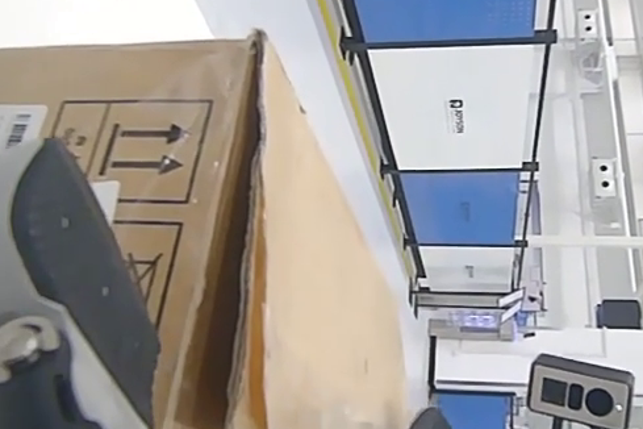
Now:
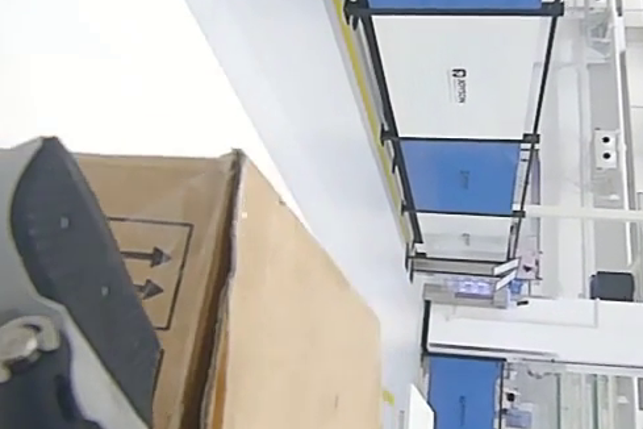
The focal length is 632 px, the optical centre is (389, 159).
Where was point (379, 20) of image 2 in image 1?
[375, 54]
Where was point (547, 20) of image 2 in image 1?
[541, 48]
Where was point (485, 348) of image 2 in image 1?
[493, 382]
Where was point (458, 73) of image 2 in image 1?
[455, 103]
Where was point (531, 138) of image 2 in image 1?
[530, 167]
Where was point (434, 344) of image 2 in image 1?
[441, 380]
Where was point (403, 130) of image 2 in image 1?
[402, 163]
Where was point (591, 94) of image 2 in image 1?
[586, 123]
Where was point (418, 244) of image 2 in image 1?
[421, 278]
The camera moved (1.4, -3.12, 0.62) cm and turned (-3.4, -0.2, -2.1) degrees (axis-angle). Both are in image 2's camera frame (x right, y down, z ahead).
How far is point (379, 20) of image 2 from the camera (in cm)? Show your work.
Same point in image 1: (375, 54)
Lens distortion: small
Without the rotation = (375, 54) rotated by (3.4, 0.2, 2.1) degrees = (382, 15)
Parallax in y = 15 − 20 = -5 px, too small to triangulate
Depth by eye ≈ 343.0 cm
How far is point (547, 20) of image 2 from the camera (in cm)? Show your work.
Same point in image 1: (541, 48)
Lens distortion: small
Without the rotation = (541, 48) rotated by (3.4, 0.2, 2.1) degrees = (550, 15)
Parallax in y = 15 − 20 = -5 px, too small to triangulate
Depth by eye ≈ 329.5 cm
